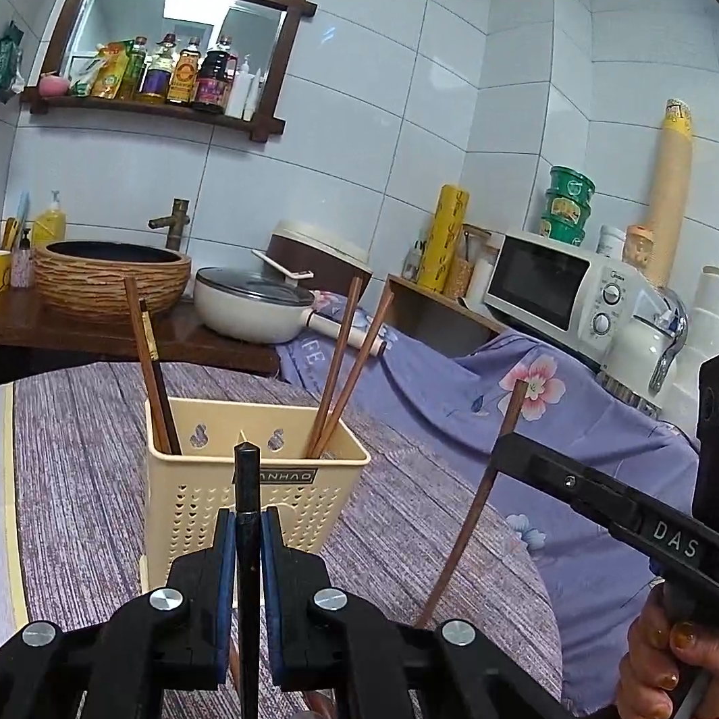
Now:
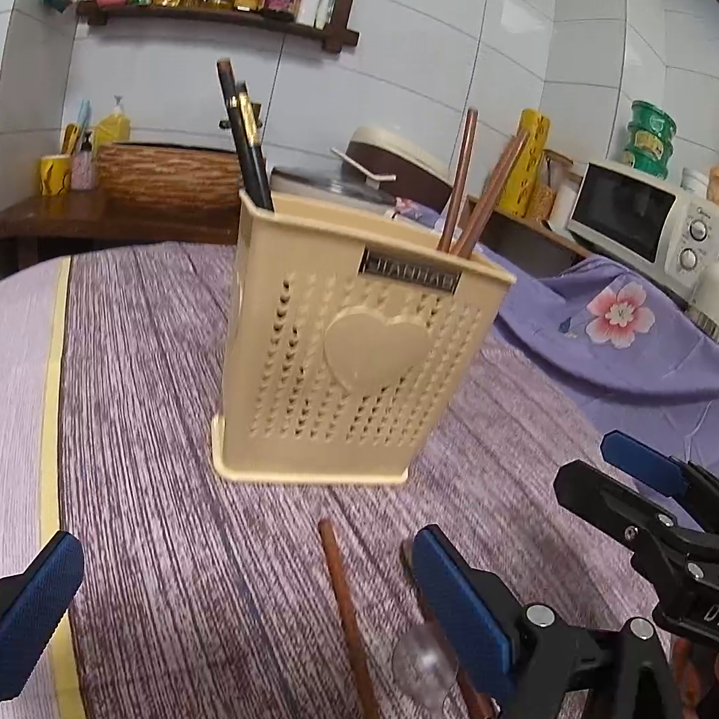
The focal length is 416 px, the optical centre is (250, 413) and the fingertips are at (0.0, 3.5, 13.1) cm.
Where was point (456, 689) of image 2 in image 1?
out of view
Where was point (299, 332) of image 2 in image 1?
[193, 521]
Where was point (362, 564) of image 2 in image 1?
[258, 669]
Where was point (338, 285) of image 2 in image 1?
[219, 491]
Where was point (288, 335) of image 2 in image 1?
[185, 523]
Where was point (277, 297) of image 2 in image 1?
[173, 504]
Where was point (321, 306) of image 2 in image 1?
[208, 504]
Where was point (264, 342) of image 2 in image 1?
[168, 530]
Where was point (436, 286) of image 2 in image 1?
[296, 481]
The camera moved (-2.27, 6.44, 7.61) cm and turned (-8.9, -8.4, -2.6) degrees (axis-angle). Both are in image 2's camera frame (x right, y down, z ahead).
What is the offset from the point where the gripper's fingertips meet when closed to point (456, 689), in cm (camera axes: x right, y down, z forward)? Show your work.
Same point in image 1: out of view, so can't triangulate
Depth by eye ≈ 15.5 cm
Right of the camera ≈ 10.4 cm
Down from the camera ≈ 13.9 cm
Offset = (right, down, depth) − fingertips = (10.4, 13.9, 15.5) − (0.0, 3.5, 13.1) = (10.4, 10.4, 2.4) cm
If I closed now, would that point be between the fingertips? no
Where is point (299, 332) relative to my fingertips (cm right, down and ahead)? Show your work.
Same point in image 1: (193, 521)
Lens distortion: small
Without the rotation = (193, 521) rotated by (8.9, 8.4, 2.6) degrees = (252, 452)
Parallax in y = 452 − 332 = 120 px
Pixels from centre = 452 − 413 = 39 px
Depth = (focal length × move down − pixels from centre × move ahead) / parallax = (416 × 6.44 − 39 × 7.61) / 120 = (2679.04 − 296.79) / 120 = 2382.25 / 120 = 19.9 cm
Right of the camera = (x − centre x) × depth / focal length = (299 − 250) × 19.9 / 416 = 2.3 cm
Down from the camera = (y − centre y) × depth / focal length = (332 − 413) × 19.9 / 416 = -3.9 cm
Offset = (right, down, depth) − fingertips = (2.3, -3.9, 19.9) − (0.0, 3.5, 13.1) = (2.3, -7.4, 6.8) cm
If I closed now, would that point be between the fingertips? no
